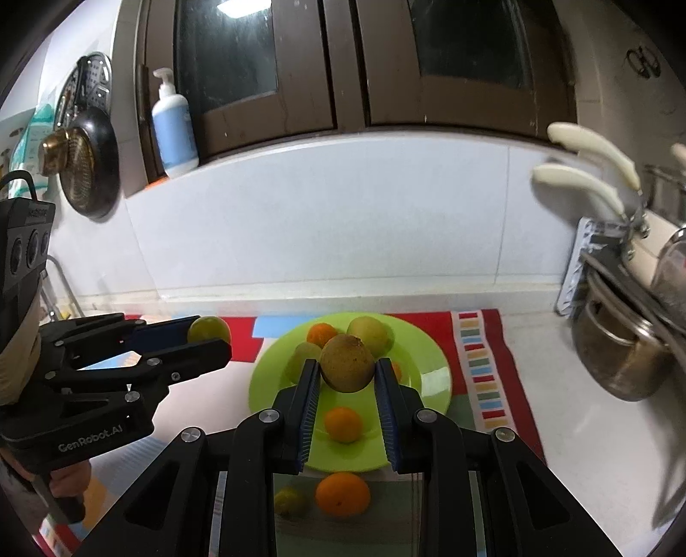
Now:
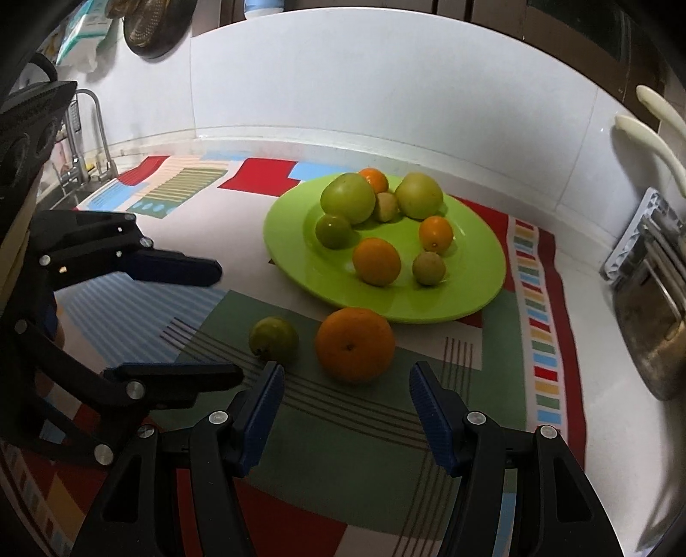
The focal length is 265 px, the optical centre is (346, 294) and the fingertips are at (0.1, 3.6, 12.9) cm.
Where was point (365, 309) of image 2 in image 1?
[343, 473]
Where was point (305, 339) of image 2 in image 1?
[310, 493]
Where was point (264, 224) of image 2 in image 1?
[249, 391]
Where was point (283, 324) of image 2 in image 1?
[292, 492]
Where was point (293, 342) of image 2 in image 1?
[303, 501]
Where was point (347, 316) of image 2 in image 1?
[331, 484]
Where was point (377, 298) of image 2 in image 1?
[351, 454]
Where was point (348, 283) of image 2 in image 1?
[327, 449]
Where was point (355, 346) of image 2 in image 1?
[342, 502]
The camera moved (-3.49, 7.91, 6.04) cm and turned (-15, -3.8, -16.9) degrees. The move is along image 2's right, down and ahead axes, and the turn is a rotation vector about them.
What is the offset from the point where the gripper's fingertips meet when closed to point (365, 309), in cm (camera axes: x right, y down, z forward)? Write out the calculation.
Same point in image 1: (343, 473)
Lens distortion: too large to triangulate
Estimated depth ≈ 14.1 cm
Right of the camera = (x - centre x) × depth / focal length = (365 - 346) × 14.1 / 265 = 1.0 cm
Down from the camera = (y - centre y) × depth / focal length = (309 - 294) × 14.1 / 265 = 0.8 cm
Offset = (right, down, depth) - fingertips = (1.0, 0.8, 14.1) - (0.1, 3.6, 12.9) = (0.9, -2.8, 1.2) cm
Would closing now pinch that exact spot? no
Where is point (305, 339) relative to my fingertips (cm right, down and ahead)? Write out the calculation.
Same point in image 1: (310, 493)
Lens distortion: too large to triangulate
Estimated depth ≈ 16.4 cm
Right of the camera = (x - centre x) × depth / focal length = (305 - 346) × 16.4 / 265 = -2.5 cm
Down from the camera = (y - centre y) × depth / focal length = (339 - 294) × 16.4 / 265 = 2.8 cm
Offset = (right, down, depth) - fingertips = (-2.5, 2.8, 16.4) - (0.1, 3.6, 12.9) = (-2.6, -0.8, 3.5) cm
Would closing now pinch that exact spot? no
